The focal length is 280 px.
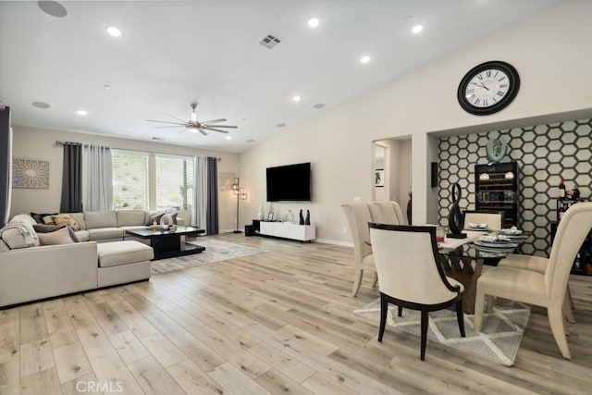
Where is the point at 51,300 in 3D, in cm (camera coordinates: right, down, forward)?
(-277, 116, 313)

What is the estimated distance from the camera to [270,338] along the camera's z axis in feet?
7.47

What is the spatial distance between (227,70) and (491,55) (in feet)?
13.9

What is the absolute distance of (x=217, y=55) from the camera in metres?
4.08

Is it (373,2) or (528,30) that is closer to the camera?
(373,2)

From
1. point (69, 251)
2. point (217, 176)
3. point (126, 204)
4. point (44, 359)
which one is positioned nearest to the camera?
point (44, 359)

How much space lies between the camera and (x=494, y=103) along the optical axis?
439cm

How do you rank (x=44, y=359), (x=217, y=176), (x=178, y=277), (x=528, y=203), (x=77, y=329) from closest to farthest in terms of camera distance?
(x=44, y=359), (x=77, y=329), (x=178, y=277), (x=528, y=203), (x=217, y=176)

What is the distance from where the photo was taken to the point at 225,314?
2.74 meters

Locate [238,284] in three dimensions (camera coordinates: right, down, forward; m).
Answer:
(-0.76, 1.15, 3.65)

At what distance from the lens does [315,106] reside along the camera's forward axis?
249 inches

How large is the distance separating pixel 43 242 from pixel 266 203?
557 centimetres

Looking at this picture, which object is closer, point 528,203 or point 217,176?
point 528,203

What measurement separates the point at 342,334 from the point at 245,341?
2.64 feet

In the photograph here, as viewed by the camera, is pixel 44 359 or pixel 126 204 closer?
pixel 44 359

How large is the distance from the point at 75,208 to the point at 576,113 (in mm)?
9373

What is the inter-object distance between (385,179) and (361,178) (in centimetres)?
121

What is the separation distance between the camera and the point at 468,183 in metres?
5.30

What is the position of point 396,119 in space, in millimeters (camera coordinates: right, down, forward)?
(1989, -1540, 5473)

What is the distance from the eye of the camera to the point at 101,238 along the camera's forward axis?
5.73m

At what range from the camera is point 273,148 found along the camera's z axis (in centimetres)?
807

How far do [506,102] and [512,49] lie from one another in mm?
788

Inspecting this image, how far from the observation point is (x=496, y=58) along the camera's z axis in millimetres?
4352
